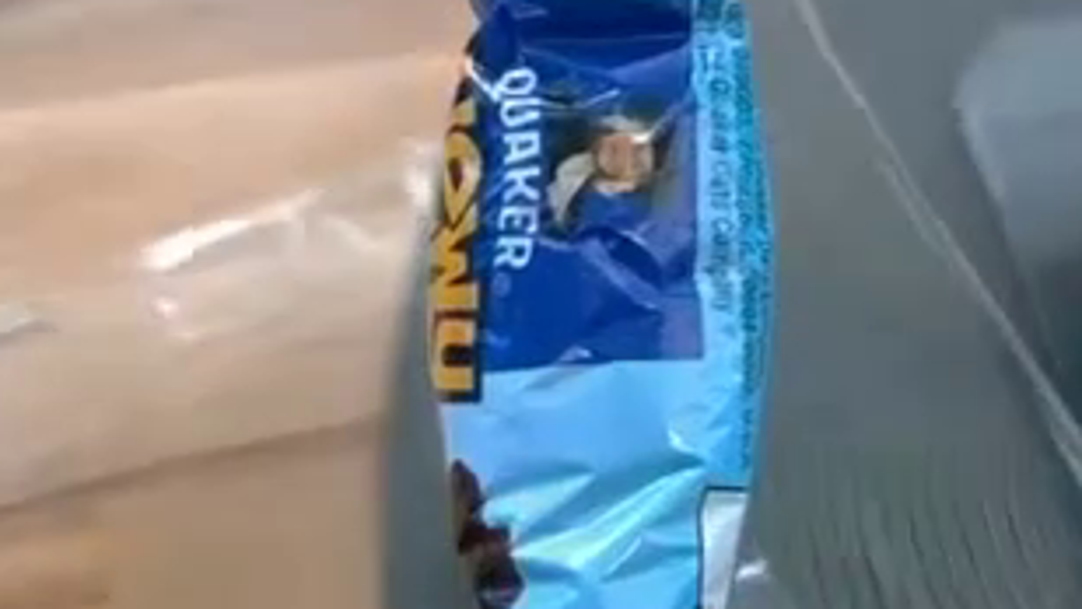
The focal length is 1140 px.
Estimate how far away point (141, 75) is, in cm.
23.8
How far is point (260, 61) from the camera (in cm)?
24.2
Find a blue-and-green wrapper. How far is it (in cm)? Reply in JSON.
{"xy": [600, 208], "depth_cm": 8.4}
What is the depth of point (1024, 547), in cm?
23.2
